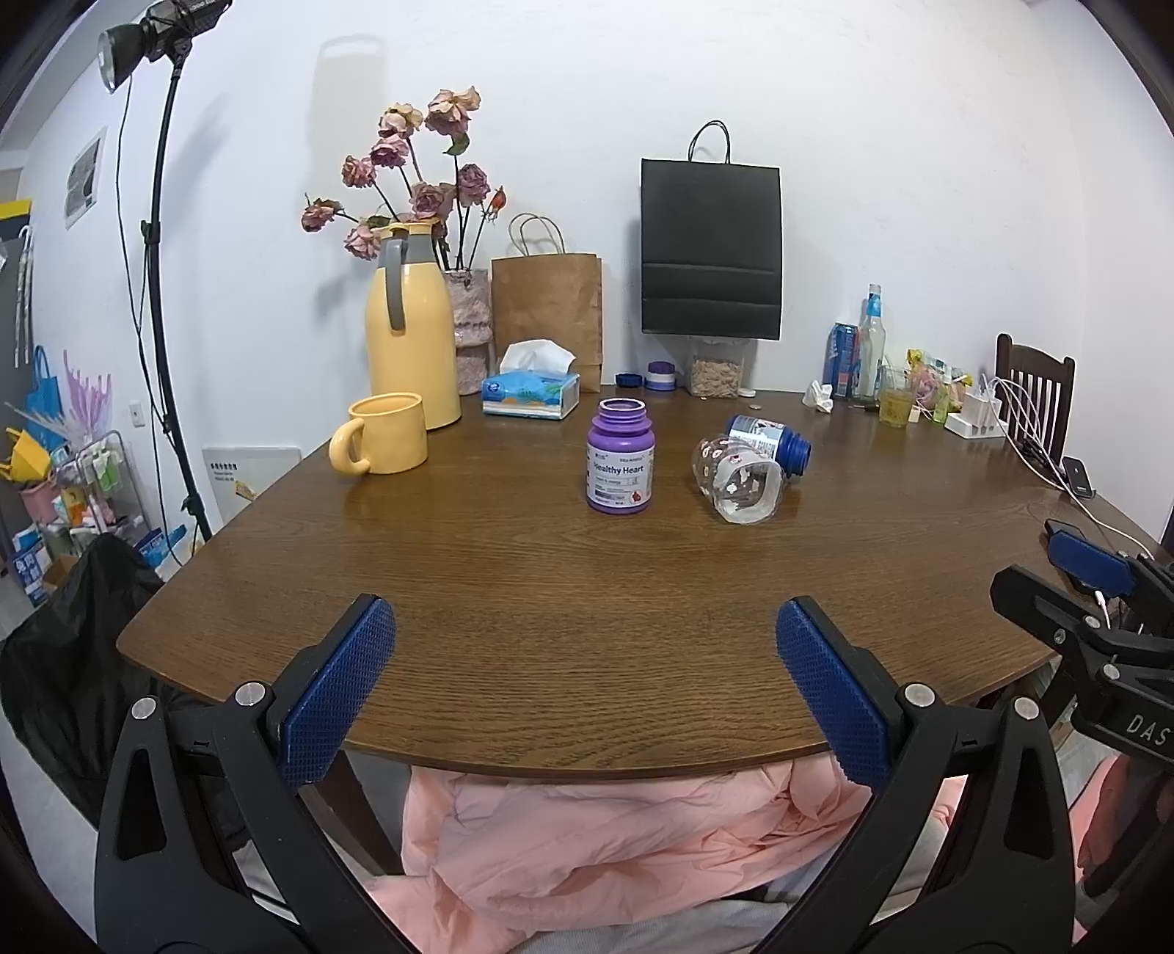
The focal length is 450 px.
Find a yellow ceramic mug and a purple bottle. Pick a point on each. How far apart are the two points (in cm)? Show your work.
Yellow ceramic mug: pixel (385, 425), depth ≈ 47.7 cm
Purple bottle: pixel (621, 442), depth ≈ 39.3 cm
Offset in the image plane ≈ 25.8 cm
Depth offset = 47.7 - 39.3 = 8.4 cm
Straight-line distance = sqrt(offset in the image plane^2 + depth offset^2) = sqrt(25.8^2 + 8.4^2) = 27.1 cm
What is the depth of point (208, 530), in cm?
70.6
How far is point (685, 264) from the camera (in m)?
0.702
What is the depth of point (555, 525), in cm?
40.4
